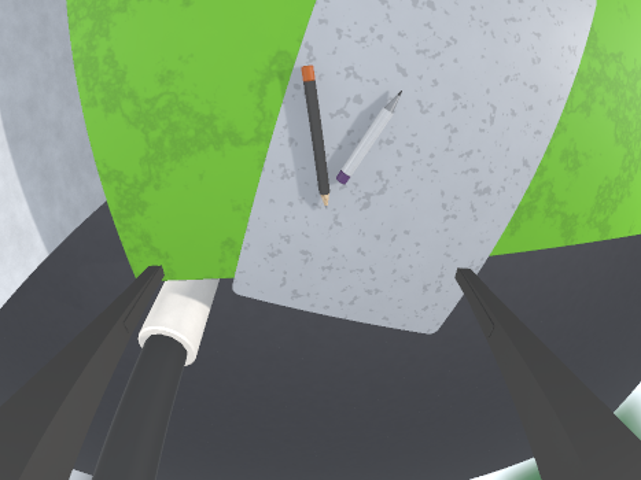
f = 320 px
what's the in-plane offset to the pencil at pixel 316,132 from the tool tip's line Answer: right by 0.5 cm; up by 1.4 cm
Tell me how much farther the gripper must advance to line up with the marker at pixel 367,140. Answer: 20.0 cm
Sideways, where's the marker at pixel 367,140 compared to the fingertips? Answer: right by 5.2 cm
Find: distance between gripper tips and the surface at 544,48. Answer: 35.3 cm
